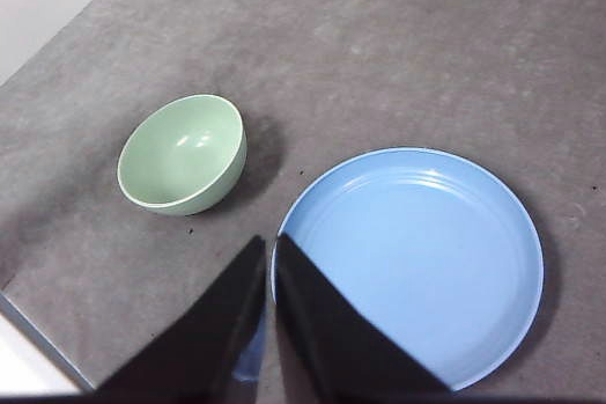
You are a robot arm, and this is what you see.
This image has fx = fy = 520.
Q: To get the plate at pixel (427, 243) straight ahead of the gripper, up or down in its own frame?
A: down
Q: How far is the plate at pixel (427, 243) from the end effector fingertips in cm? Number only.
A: 33
